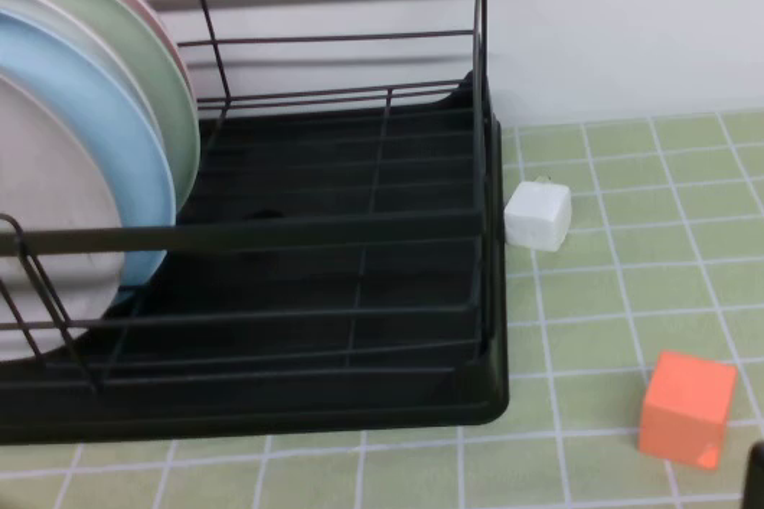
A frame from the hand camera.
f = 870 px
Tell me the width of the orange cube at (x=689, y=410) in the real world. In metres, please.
About 0.039 m

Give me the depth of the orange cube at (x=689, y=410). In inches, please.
About 16.1 in

